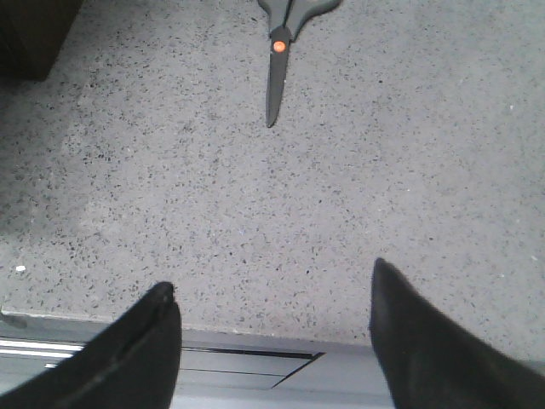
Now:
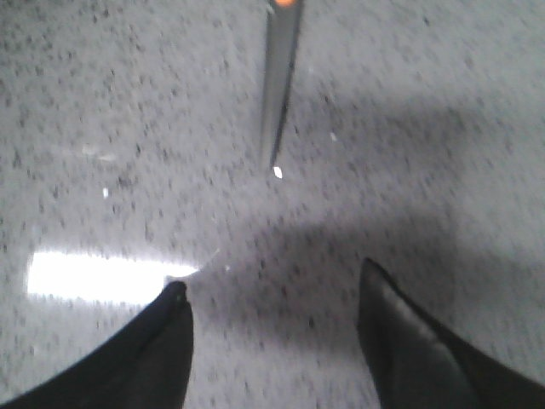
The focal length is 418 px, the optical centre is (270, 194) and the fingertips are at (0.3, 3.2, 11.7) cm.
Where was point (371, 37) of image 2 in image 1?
[327, 69]
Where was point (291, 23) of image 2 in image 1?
[283, 61]
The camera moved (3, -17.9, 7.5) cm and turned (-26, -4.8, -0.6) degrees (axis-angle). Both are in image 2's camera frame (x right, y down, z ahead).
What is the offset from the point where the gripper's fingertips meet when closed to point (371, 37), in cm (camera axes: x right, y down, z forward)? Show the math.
In image 1: (327, 69)
Lens distortion: small
Without the rotation = (327, 69) rotated by (26, 4.8, 0.6) degrees = (390, -196)
Shift in y = -196 - 37 = -233 px
Pixels from centre = -196 - 194 = -390 px
Depth = (focal length * move down - pixels from centre * move ahead) / shift = (418 * (-17.9) - (-390) * 7.5) / (-233) = (-7482.2 - (-2925)) / (-233) = -4557.2 / (-233) = 19.6 cm
Right of the camera = (x - centre x) * depth / focal length = (371 - 270) * 19.6 / 418 = 4.7 cm
Down from the camera = (y - centre y) * depth / focal length = (37 - 194) * 19.6 / 418 = -7.4 cm
From the fingertips = (right, down, depth) - fingertips = (4.7, -7.4, 19.6) - (0.3, 3.2, 11.7) = (4.4, -10.6, 7.9) cm
If I closed now, would that point be between the fingertips? no
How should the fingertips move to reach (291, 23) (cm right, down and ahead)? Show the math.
In image 1: (283, 61)
Lens distortion: small
Without the rotation = (283, 61) rotated by (26, 4.8, 0.6) degrees = (332, -207)
Shift in y = -207 - 23 = -230 px
Pixels from centre = -207 - 194 = -401 px
Depth = (focal length * move down - pixels from centre * move ahead) / shift = (418 * (-17.9) - (-401) * 7.5) / (-230) = (-7482.2 - (-3007.5)) / (-230) = -4474.7 / (-230) = 19.5 cm
Right of the camera = (x - centre x) * depth / focal length = (291 - 270) * 19.5 / 418 = 1.0 cm
Down from the camera = (y - centre y) * depth / focal length = (23 - 194) * 19.5 / 418 = -8.0 cm
From the fingertips = (right, down, depth) - fingertips = (1.0, -8.0, 19.5) - (0.3, 3.2, 11.7) = (0.7, -11.2, 7.8) cm
If I closed now, would that point be between the fingertips? no
